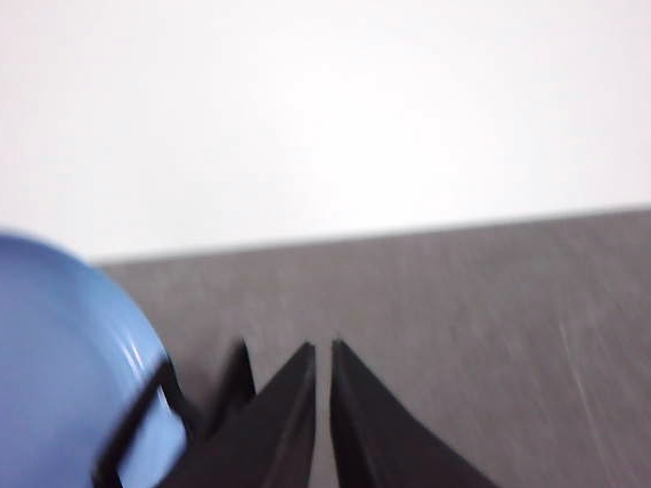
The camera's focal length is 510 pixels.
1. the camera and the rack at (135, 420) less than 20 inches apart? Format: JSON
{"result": true}
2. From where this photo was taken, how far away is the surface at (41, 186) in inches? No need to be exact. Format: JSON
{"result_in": 29}
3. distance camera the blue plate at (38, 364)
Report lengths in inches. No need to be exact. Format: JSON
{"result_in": 13}
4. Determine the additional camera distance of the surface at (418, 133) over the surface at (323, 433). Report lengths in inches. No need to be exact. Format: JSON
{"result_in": 12}
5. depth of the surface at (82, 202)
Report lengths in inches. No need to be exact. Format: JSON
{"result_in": 29}
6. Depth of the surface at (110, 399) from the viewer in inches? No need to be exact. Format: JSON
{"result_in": 14}
